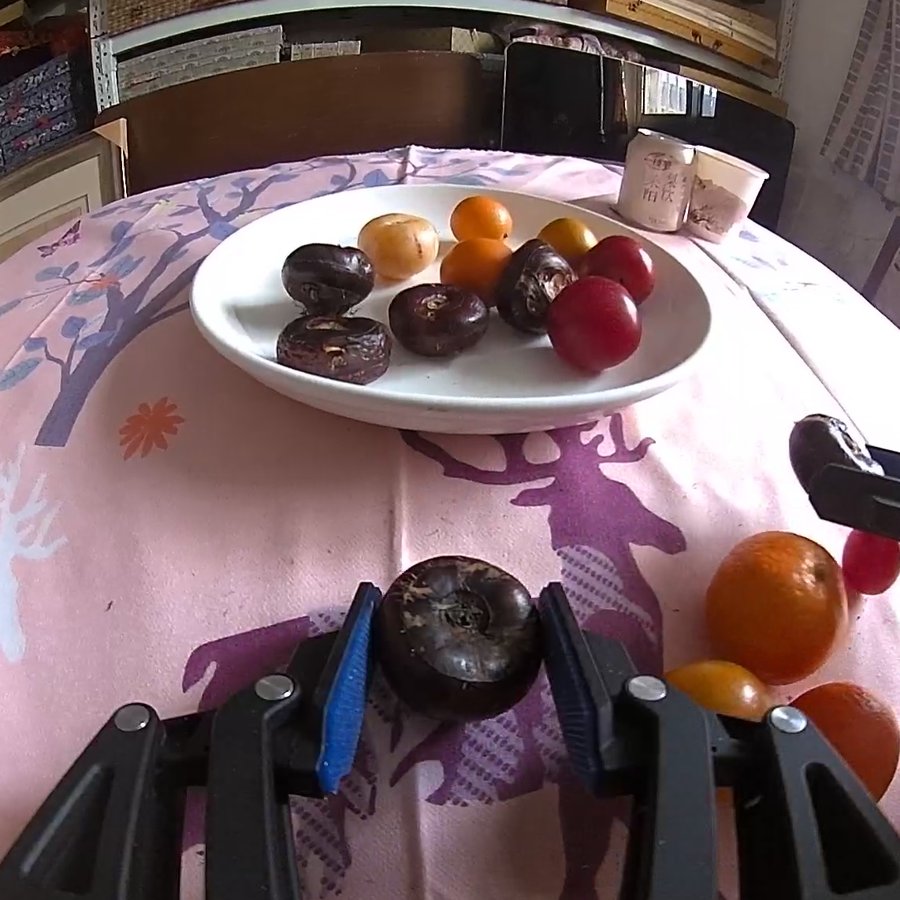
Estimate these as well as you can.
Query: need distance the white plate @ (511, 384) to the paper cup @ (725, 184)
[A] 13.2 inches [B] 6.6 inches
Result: A
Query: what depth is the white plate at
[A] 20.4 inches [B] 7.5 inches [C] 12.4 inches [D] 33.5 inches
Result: B
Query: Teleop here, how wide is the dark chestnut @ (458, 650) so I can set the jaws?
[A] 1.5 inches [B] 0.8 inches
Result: A
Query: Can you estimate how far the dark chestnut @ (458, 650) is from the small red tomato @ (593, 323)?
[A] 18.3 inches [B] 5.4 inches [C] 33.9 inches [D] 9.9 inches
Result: B
